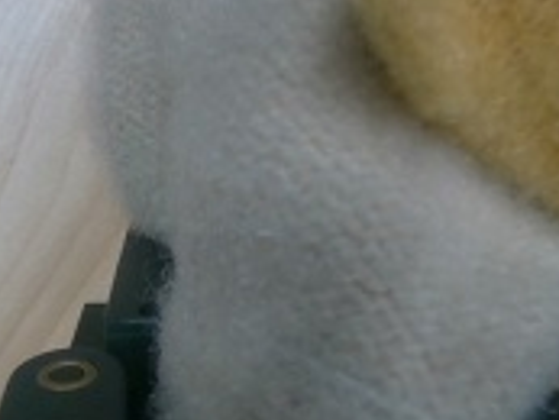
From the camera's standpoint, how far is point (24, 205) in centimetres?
21.7

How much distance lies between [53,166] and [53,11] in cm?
5.2

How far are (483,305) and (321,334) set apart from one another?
1.4 cm

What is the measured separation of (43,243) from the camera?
21.6 centimetres

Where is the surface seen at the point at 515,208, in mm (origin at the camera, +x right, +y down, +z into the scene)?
(20, 0, 61)

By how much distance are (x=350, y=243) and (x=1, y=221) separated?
0.592 feet

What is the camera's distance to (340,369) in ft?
0.197

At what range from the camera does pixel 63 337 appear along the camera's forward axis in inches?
8.37

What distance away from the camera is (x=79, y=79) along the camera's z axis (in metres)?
0.228

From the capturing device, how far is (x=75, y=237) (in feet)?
0.718

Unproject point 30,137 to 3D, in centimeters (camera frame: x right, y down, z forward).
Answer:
(-8.0, -2.3, 22.1)

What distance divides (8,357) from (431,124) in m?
0.185

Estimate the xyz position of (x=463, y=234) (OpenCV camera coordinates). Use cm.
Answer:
(1.5, 0.2, 6.0)

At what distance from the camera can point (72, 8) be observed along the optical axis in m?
0.231

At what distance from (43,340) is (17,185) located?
5.0 centimetres

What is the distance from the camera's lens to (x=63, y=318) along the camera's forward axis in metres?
0.214

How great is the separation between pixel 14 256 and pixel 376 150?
18.0 cm

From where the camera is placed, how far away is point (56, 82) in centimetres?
22.6
